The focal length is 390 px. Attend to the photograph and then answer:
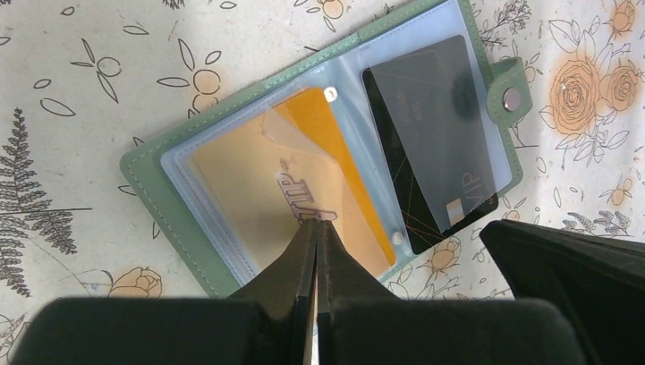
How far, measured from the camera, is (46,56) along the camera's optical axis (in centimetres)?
12.0

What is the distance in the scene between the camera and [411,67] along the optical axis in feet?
0.519

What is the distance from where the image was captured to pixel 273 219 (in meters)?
0.146

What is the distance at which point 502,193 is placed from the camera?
0.195 m

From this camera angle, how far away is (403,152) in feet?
0.534

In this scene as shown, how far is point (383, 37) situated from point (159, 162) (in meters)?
0.097

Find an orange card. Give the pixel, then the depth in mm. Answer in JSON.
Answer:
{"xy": [247, 185], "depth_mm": 140}

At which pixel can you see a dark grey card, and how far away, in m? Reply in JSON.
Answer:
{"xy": [430, 132], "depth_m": 0.167}

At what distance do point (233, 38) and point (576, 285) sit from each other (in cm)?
15.8

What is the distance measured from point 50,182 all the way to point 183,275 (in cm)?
5.5

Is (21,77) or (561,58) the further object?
(561,58)

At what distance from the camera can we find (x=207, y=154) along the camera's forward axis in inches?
5.25

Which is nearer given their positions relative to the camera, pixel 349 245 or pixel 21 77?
pixel 21 77

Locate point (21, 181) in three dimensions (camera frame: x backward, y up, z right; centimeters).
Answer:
(-12.2, 0.0, -9.6)

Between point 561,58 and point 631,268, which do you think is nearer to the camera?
point 631,268

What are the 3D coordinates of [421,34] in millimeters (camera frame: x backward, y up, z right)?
(-158, 61, 41)

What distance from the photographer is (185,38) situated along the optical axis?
0.440 ft

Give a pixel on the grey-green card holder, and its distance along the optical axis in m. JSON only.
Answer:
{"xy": [144, 185], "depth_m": 0.131}

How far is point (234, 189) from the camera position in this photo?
13.9 centimetres
